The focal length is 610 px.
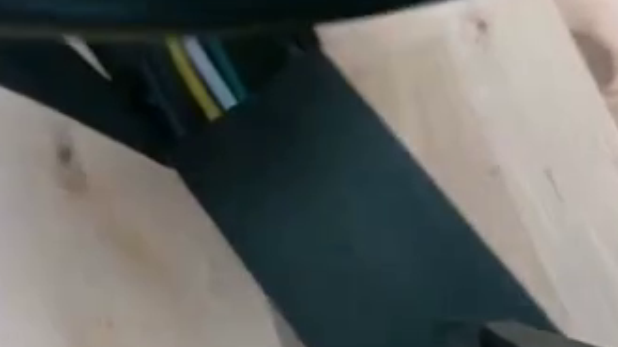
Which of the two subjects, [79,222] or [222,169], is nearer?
[222,169]

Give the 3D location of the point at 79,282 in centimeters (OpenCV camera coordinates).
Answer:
(-7.4, 3.6, 21.3)

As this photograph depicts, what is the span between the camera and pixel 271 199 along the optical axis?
156mm

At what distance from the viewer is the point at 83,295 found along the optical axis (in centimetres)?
21.1

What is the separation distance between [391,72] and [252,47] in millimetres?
65

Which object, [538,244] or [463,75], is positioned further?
[463,75]

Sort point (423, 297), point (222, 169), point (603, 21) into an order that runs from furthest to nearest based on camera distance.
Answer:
point (603, 21), point (222, 169), point (423, 297)

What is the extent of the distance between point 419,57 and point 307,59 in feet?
0.20

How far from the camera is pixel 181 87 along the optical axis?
17.0cm

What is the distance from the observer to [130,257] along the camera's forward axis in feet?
0.70

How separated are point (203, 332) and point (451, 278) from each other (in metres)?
0.09

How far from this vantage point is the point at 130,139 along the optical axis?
0.570 feet

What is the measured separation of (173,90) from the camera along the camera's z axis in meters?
0.17

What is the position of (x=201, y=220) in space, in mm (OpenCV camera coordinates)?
(-35, 16, 212)

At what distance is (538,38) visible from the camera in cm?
21.3

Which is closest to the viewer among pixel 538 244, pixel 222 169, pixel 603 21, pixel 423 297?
pixel 423 297

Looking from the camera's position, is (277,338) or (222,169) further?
(277,338)

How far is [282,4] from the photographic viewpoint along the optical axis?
0.07 meters

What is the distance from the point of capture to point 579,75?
0.675 feet

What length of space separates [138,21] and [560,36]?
0.18m

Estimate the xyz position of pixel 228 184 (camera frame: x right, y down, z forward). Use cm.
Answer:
(-2.0, 0.3, 16.3)

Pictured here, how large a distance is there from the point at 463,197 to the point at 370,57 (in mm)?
61

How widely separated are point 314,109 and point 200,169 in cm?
3.4
